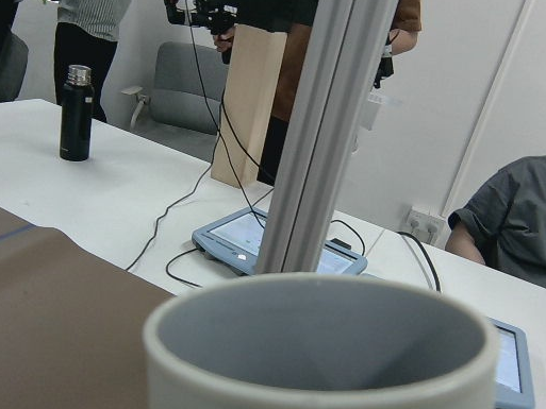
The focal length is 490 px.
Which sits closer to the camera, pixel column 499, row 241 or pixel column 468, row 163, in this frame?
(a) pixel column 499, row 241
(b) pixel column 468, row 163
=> (a)
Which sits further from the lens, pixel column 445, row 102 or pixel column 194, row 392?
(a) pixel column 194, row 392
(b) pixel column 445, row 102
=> (b)
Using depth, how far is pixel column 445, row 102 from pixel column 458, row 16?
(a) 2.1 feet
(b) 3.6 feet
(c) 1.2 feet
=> (c)
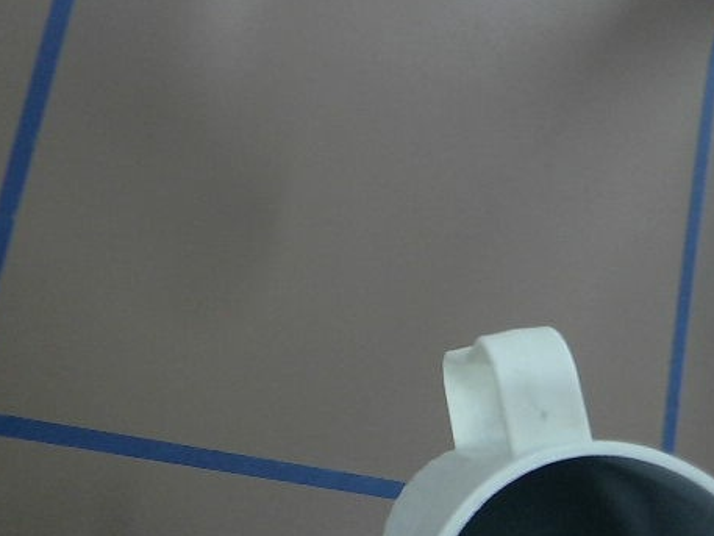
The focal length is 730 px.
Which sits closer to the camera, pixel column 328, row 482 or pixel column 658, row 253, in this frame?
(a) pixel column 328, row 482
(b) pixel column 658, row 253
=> (a)
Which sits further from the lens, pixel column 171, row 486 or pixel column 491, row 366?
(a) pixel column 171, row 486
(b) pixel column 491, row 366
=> (a)
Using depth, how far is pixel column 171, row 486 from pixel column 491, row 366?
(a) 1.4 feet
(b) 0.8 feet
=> (b)
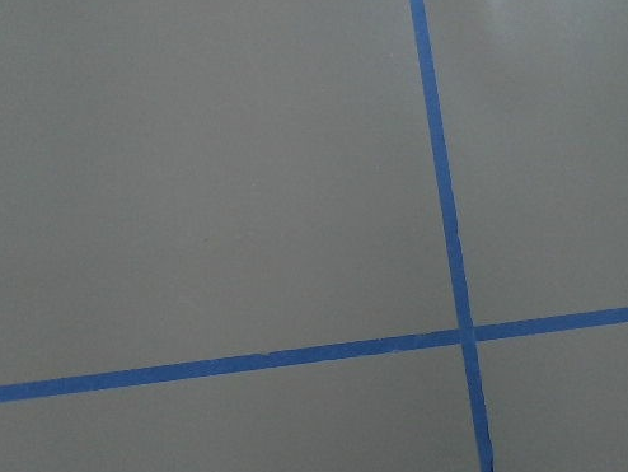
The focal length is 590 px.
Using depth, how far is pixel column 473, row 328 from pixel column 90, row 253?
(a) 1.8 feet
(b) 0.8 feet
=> (b)
